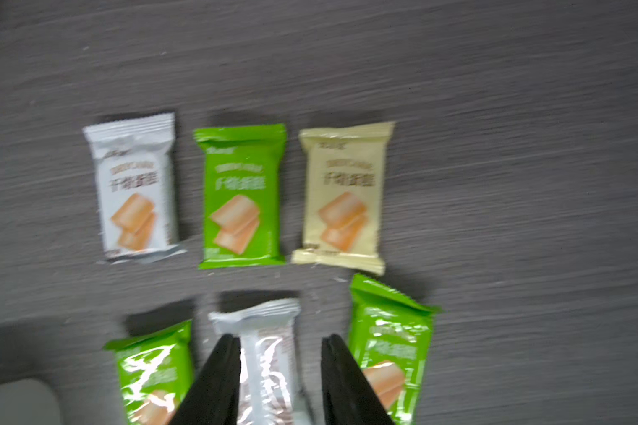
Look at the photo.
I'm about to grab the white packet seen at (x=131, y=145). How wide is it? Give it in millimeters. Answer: The white packet seen at (x=131, y=145): about 46 mm.
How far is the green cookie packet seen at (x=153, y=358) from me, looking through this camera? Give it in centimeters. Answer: The camera is 17.2 cm from the green cookie packet seen at (x=153, y=358).
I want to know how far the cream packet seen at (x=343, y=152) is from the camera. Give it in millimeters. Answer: Around 167 mm.
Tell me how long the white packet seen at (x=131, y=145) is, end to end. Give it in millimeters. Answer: Roughly 85 mm at its longest.
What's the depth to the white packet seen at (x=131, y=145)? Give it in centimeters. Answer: 17.9 cm.
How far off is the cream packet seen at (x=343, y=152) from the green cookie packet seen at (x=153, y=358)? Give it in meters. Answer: It's about 0.164 m.
